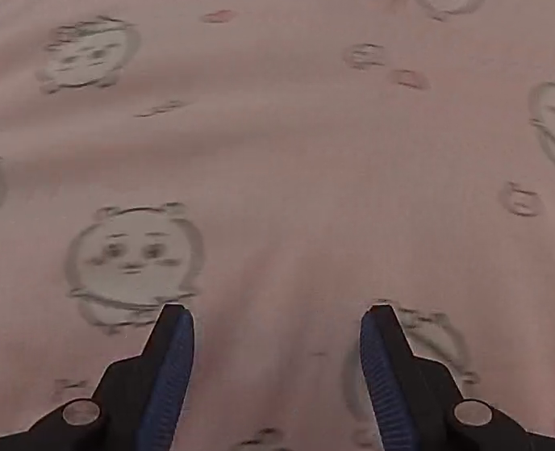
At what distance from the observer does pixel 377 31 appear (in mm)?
164

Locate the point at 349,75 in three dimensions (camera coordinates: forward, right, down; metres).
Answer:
(0.158, 0.024, -0.049)

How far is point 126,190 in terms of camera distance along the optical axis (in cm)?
14.8

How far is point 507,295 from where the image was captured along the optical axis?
127 mm

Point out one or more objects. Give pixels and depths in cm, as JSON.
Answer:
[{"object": "pink printed garment", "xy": [281, 129], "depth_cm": 15.2}]

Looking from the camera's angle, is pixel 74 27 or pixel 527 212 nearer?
pixel 527 212

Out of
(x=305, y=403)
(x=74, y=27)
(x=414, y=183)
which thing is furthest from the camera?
(x=74, y=27)

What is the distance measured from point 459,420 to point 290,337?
5.8cm

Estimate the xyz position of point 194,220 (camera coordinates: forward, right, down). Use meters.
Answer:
(0.142, -0.024, -0.001)

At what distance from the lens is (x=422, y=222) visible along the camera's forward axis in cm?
13.7

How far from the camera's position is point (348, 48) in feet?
0.533

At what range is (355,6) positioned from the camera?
170 millimetres

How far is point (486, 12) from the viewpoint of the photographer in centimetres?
16.4

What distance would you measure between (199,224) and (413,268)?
0.061m

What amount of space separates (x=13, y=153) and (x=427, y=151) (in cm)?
14.0

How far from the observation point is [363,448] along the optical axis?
0.376 ft

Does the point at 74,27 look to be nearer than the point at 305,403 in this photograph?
No

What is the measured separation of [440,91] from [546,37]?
54mm
